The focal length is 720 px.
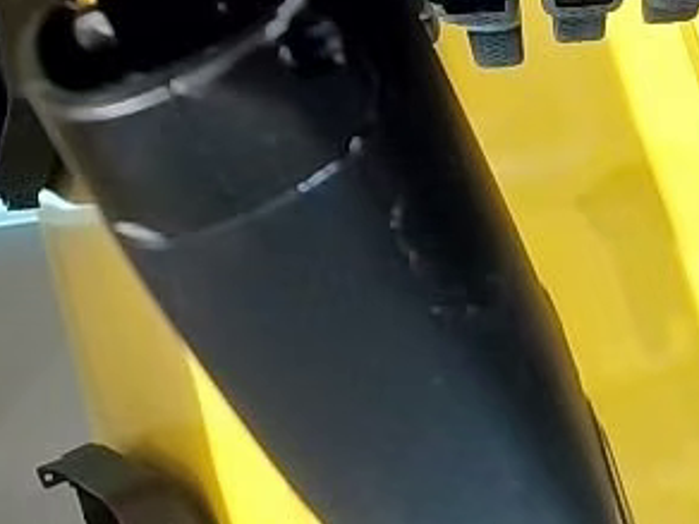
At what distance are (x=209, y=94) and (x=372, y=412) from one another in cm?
3.8

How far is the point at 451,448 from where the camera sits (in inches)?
3.29

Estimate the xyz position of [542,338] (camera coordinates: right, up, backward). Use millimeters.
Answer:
(23, -9, -84)

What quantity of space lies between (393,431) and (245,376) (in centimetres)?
1.7

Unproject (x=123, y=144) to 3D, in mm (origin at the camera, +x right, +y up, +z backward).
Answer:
(-18, 10, -66)

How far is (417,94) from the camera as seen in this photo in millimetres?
70

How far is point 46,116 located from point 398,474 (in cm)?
5.1

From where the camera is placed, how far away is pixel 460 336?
0.254 ft

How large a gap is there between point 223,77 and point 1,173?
58.1 cm

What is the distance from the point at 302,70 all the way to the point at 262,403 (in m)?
0.037

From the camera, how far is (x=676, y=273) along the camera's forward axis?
0.577 meters

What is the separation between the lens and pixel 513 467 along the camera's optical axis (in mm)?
86

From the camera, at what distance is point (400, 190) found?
0.070 meters

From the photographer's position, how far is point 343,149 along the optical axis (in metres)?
0.066

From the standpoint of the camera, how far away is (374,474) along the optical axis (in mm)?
85

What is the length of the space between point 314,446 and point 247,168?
3.4 cm

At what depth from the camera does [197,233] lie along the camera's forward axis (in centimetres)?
7.1

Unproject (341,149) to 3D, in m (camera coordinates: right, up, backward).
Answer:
(-0.001, 0.010, -0.066)
